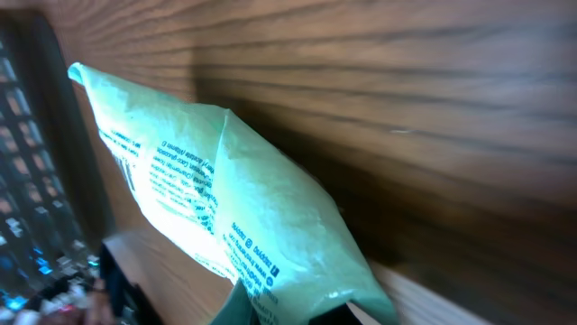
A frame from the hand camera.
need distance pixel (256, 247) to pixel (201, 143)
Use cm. 3.5 centimeters
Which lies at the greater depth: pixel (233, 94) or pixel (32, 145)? pixel (32, 145)
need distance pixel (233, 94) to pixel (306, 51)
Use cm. 4.3 centimeters
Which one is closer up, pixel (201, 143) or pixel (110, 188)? pixel (201, 143)
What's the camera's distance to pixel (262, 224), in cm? 6.7 centimeters
